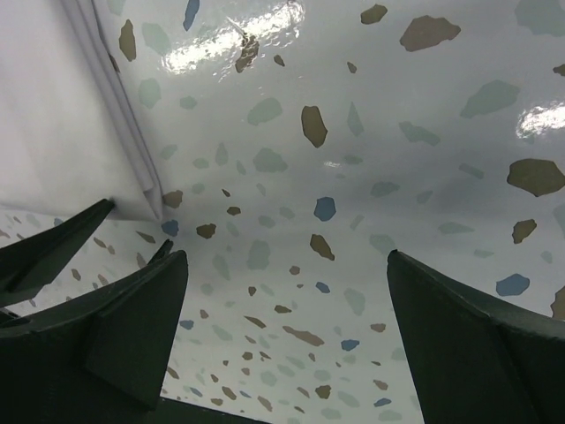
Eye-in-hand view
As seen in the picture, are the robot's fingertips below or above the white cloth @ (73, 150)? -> Below
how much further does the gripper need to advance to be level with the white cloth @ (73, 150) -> 3.7 inches
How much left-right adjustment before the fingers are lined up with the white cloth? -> Left: 5.4 inches
